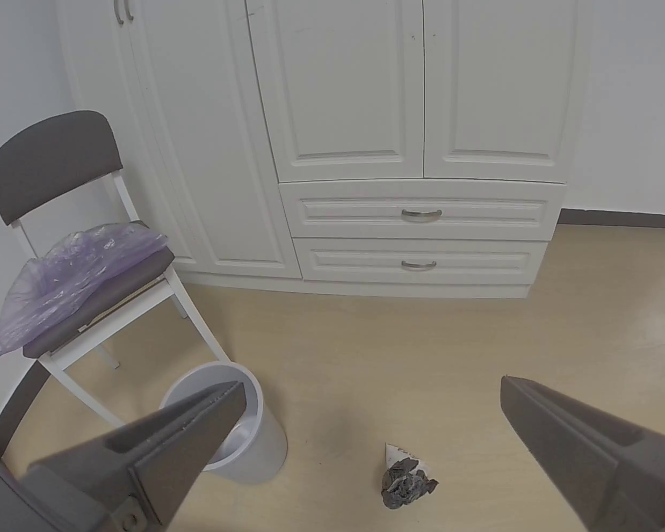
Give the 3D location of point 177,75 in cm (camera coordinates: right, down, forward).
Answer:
(-44.2, -50.5, 61.7)

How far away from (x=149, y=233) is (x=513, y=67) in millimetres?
884

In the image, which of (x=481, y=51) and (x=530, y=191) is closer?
(x=481, y=51)

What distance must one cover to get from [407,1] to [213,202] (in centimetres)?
77.6

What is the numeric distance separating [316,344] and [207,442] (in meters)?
0.81

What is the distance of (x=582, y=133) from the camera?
860mm

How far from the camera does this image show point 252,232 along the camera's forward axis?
0.91m

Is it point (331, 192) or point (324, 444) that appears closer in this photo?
point (324, 444)

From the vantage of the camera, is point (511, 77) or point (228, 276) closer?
point (511, 77)

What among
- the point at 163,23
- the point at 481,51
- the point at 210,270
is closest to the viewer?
the point at 481,51

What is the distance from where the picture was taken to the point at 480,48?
43.6cm

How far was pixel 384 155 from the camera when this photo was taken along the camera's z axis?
25.69 inches

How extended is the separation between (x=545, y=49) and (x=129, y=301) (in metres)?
1.05

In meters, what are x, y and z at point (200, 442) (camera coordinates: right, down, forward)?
(-0.039, 0.051, 0.071)

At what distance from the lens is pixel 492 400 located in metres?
0.61

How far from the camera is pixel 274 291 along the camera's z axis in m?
1.09

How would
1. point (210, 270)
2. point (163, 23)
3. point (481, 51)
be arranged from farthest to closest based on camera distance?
point (210, 270) > point (163, 23) > point (481, 51)

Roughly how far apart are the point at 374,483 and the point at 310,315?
562mm

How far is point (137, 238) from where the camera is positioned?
54.2cm

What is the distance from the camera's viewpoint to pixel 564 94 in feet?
1.42

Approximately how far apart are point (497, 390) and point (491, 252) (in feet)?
1.30

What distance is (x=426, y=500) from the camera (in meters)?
0.47

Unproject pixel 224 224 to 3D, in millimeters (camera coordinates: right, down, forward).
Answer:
(-368, -135, 916)
